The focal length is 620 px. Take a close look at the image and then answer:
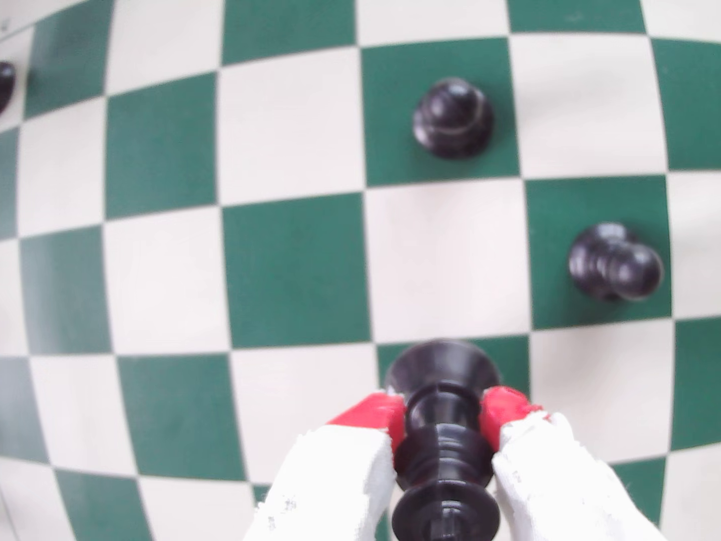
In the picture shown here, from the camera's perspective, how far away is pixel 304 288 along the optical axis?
155 millimetres

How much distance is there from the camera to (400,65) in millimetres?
148

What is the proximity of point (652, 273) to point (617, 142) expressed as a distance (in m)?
0.043

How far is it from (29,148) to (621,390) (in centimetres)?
19.1

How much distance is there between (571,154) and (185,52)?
0.353ft

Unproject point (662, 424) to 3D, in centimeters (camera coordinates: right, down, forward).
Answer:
(7.9, 4.1, 14.3)

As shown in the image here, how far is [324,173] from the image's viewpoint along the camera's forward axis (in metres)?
0.152

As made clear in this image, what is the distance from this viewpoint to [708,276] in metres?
0.139

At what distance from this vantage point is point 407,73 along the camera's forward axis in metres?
0.148

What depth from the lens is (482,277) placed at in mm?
148

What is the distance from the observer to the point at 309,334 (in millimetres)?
155

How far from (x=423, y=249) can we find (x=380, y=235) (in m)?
0.011

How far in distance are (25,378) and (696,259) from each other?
8.11 inches

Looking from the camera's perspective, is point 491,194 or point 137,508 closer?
point 491,194

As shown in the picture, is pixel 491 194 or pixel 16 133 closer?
pixel 491 194

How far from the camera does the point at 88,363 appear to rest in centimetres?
16.7

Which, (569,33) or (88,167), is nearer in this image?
(569,33)

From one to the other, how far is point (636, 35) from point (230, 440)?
15.4 centimetres

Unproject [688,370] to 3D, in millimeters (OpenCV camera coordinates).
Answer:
(85, 26, 141)

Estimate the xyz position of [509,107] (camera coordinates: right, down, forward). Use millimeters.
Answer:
(36, -40, 145)

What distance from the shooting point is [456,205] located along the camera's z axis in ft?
0.485
